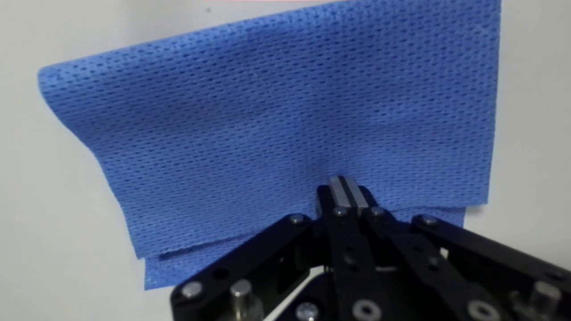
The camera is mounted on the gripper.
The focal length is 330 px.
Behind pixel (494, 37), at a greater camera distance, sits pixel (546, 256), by 8 centimetres.
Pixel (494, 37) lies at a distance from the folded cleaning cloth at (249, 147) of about 12 centimetres.
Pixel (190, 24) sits 15 centimetres from the camera.
